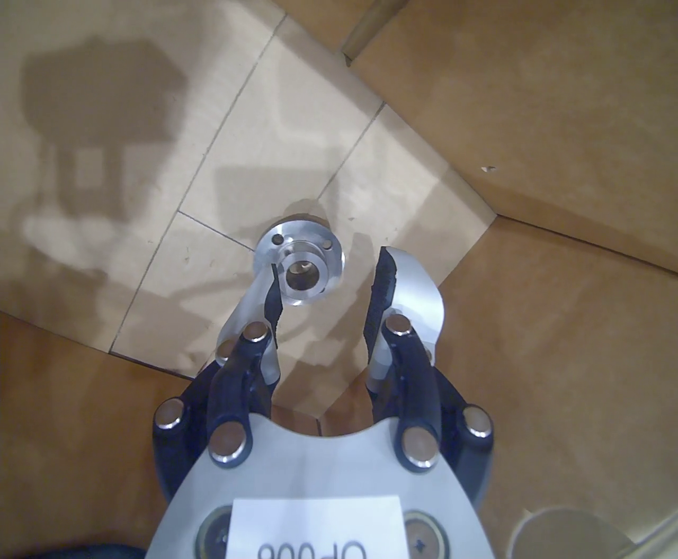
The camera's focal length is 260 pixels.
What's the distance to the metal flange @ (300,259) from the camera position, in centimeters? 14.3 centimeters, roughly.
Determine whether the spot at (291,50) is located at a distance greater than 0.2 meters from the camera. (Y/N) N.
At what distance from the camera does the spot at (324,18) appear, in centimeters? I'd estimate 9.3 centimeters.
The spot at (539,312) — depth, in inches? That's 5.0 inches.
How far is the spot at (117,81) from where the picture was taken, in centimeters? Estimated at 10.6 centimeters.
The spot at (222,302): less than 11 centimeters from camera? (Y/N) N.
